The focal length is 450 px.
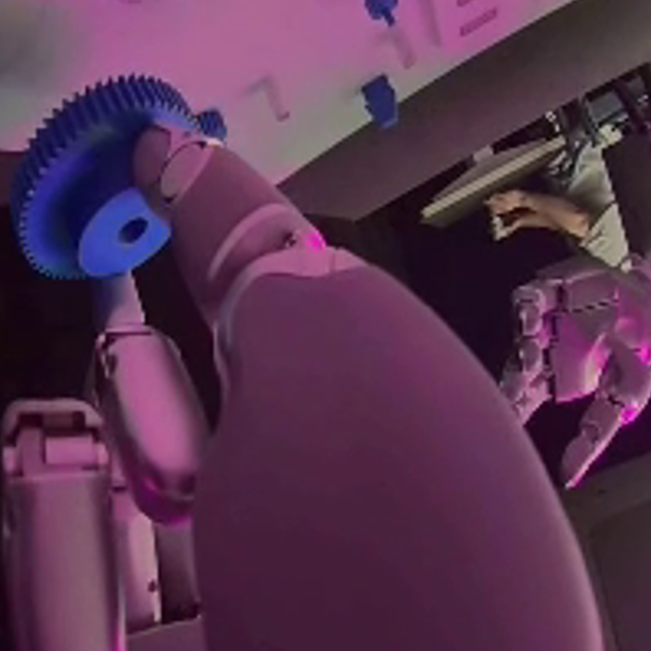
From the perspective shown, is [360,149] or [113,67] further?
[360,149]

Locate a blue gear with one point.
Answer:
(96, 169)

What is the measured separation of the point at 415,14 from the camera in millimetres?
219

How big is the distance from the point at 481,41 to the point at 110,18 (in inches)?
9.71

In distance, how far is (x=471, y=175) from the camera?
163.6cm

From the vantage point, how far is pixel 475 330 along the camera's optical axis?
287.8 centimetres

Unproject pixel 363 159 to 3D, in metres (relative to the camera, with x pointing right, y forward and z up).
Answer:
(0.041, 0.445, 0.135)

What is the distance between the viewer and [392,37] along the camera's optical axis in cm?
23.2

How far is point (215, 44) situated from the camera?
0.169 m

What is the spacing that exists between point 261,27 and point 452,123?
0.340 meters

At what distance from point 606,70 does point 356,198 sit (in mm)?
377

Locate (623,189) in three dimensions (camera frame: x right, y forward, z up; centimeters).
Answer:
(96.2, 126.2, 35.0)

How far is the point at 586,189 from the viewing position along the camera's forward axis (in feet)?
5.197

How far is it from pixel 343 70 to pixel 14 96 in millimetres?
177

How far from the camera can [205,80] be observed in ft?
0.616

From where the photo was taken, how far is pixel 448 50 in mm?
270
